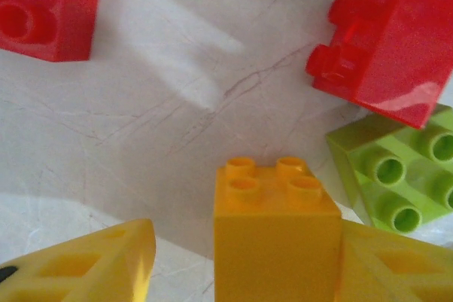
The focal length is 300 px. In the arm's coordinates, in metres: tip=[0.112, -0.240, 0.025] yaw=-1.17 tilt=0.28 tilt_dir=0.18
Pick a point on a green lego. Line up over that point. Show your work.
Green lego: at (408, 170)
Where the gripper would land: (236, 234)
Error right in the picture ~ 0.048 m
Error up in the picture ~ 0.022 m
Picture right, in the arm's axes = (cos(yaw), sin(yaw)) = (cos(-1.17), sin(-1.17)) = (0.390, -0.921)
Picture up, in the arm's axes = (-sin(yaw), cos(yaw)) = (0.921, 0.390)
Move = error right * picture right + error up * picture up = 0.048 * (0.390, -0.921) + 0.022 * (0.921, 0.390) = (0.039, -0.036) m
New position = tip + move = (0.112, -0.240) + (0.039, -0.036) = (0.151, -0.276) m
Length of the move = sqrt(0.039**2 + (-0.036)**2) = 0.053 m
Lined up before the move (within 0.02 m)? 0.053 >= 0.02, so no
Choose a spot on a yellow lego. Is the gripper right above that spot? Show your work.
Yellow lego: at (276, 235)
Where the gripper would land: (236, 234)
Error right in the picture ~ 0.008 m
Error up in the picture ~ 0.012 m
Picture right, in the arm's axes = (cos(yaw), sin(yaw)) = (cos(-1.17), sin(-1.17)) = (0.390, -0.921)
Picture up, in the arm's axes = (-sin(yaw), cos(yaw)) = (0.921, 0.390)
Move = error right * picture right + error up * picture up = 0.008 * (0.390, -0.921) + 0.012 * (0.921, 0.390) = (0.014, -0.003) m
New position = tip + move = (0.112, -0.240) + (0.014, -0.003) = (0.126, -0.243) m
Length of the move = sqrt(0.014**2 + (-0.003)**2) = 0.014 m
Lined up (within 0.02 m)? 0.014 < 0.02, so yes
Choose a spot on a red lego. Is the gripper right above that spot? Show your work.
Red lego: at (396, 42)
Where the gripper would land: (236, 234)
Error right in the picture ~ 0.034 m
Error up in the picture ~ 0.056 m
Picture right, in the arm's axes = (cos(yaw), sin(yaw)) = (cos(-1.17), sin(-1.17)) = (0.390, -0.921)
Picture up, in the arm's axes = (-sin(yaw), cos(yaw)) = (0.921, 0.390)
Move = error right * picture right + error up * picture up = 0.034 * (0.390, -0.921) + 0.056 * (0.921, 0.390) = (0.065, -0.009) m
New position = tip + move = (0.112, -0.240) + (0.065, -0.009) = (0.177, -0.249) m
Length of the move = sqrt(0.065**2 + (-0.009)**2) = 0.066 m
Lined up (within 0.02 m)? 0.066 >= 0.02, so no
